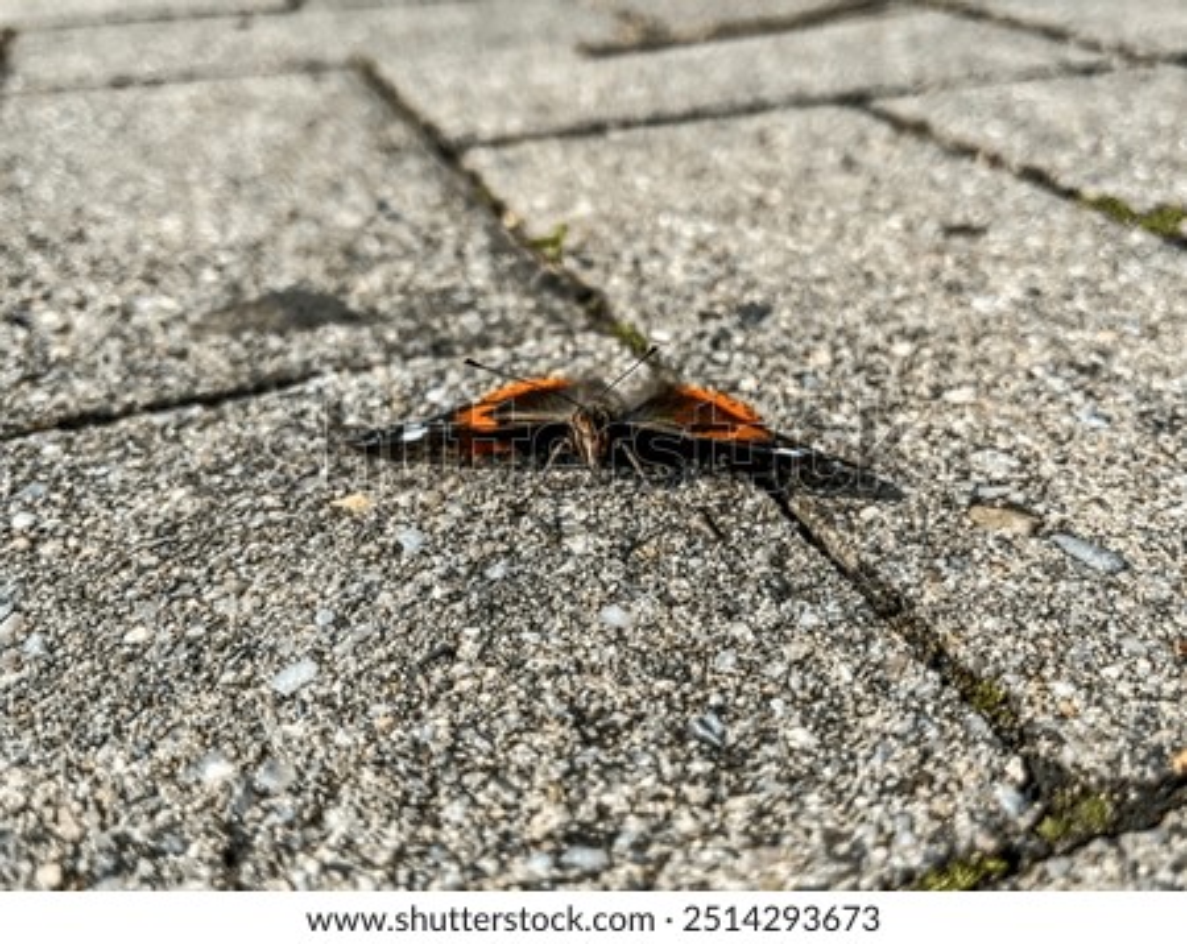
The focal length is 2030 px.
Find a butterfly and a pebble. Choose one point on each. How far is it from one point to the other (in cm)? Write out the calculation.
Butterfly: pixel (623, 436), depth ≈ 21.5 cm
Pebble: pixel (1090, 555), depth ≈ 20.0 cm
Gap in the image plane ≈ 4.7 cm
Depth gap = 21.5 − 20.0 = 1.5 cm
Distance = √(gap in the image plane² + depth gap²) = √(4.7² + 1.5²) = 4.9 cm
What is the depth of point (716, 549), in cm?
20.4
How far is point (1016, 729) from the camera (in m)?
0.181
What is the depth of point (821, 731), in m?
0.181
